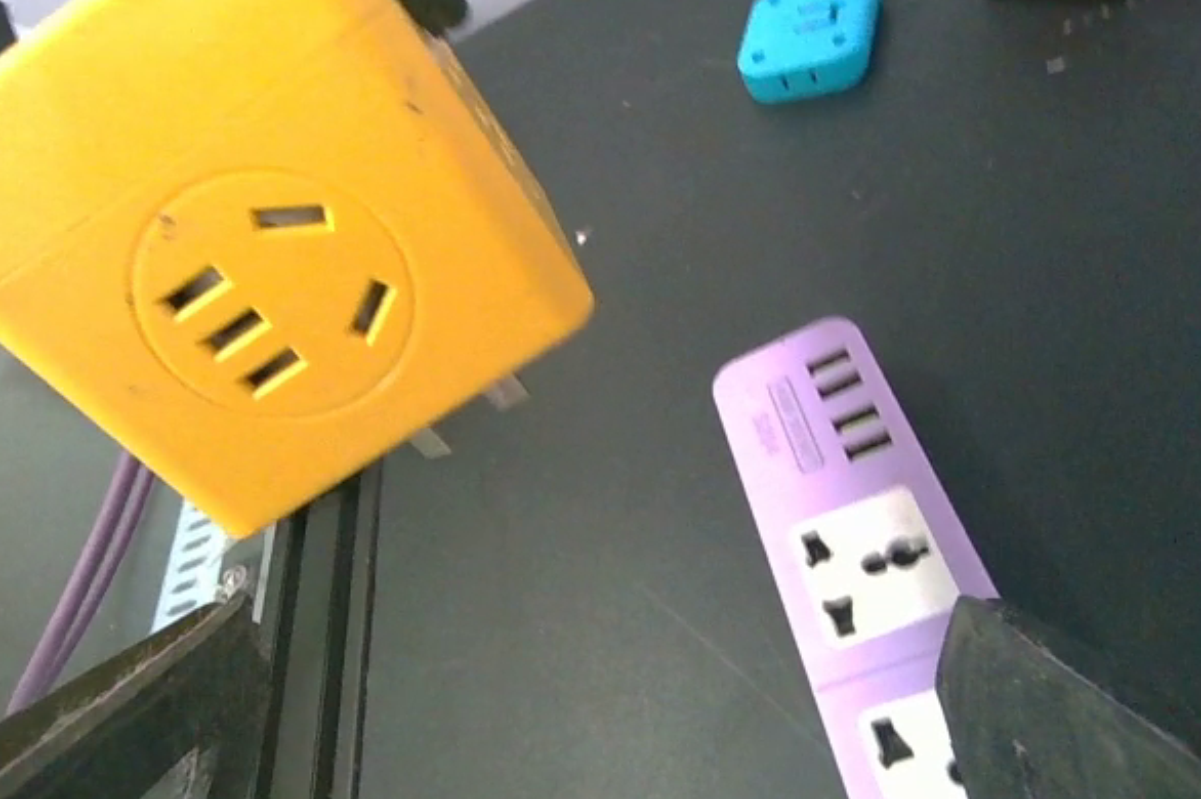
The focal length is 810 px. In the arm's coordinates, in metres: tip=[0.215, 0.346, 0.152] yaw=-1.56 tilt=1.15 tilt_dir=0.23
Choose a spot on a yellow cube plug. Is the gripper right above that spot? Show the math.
Yellow cube plug: at (238, 261)
Spot straight below the gripper: (835, 796)
Error right in the picture ≈ -0.022 m
Error up in the picture ≈ 0.031 m
Picture right, in the arm's axes = (cos(yaw), sin(yaw)) = (cos(-1.56), sin(-1.56)) = (0.011, -1.000)
Picture up, in the arm's axes = (-sin(yaw), cos(yaw)) = (1.000, 0.011)
Move = error right × picture right + error up × picture up = -0.022 × (0.011, -1.000) + 0.031 × (1.000, 0.011) = (0.031, 0.022) m
New position = tip + move = (0.215, 0.346) + (0.031, 0.022) = (0.246, 0.368) m
Length of the move = √(0.031² + 0.022²) = 0.038 m
Lined up (within 0.02 m)? 0.038 ≥ 0.02, so no
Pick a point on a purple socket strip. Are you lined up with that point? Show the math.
Purple socket strip: at (867, 580)
Spot straight below the gripper: (835, 796)
Error right in the picture ≈ 0.017 m
Error up in the picture ≈ 0.048 m
Picture right, in the arm's axes = (cos(yaw), sin(yaw)) = (cos(-1.56), sin(-1.56)) = (0.011, -1.000)
Picture up, in the arm's axes = (-sin(yaw), cos(yaw)) = (1.000, 0.011)
Move = error right × picture right + error up × picture up = 0.017 × (0.011, -1.000) + 0.048 × (1.000, 0.011) = (0.048, -0.016) m
New position = tip + move = (0.215, 0.346) + (0.048, -0.016) = (0.263, 0.330) m
Length of the move = √(0.048² + (-0.016)²) = 0.051 m
Lined up (within 0.02 m)? 0.051 ≥ 0.02, so no
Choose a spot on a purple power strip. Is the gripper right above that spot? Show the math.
Purple power strip: at (857, 527)
Spot straight below the gripper: (835, 796)
Error right in the picture ≈ 0.017 m
Error up in the picture ≈ 0.062 m
Picture right, in the arm's axes = (cos(yaw), sin(yaw)) = (cos(-1.56), sin(-1.56)) = (0.011, -1.000)
Picture up, in the arm's axes = (-sin(yaw), cos(yaw)) = (1.000, 0.011)
Move = error right × picture right + error up × picture up = 0.017 × (0.011, -1.000) + 0.062 × (1.000, 0.011) = (0.062, -0.016) m
New position = tip + move = (0.215, 0.346) + (0.062, -0.016) = (0.277, 0.330) m
Length of the move = √(0.062² + (-0.016)²) = 0.064 m
Lined up (within 0.02 m)? 0.064 ≥ 0.02, so no
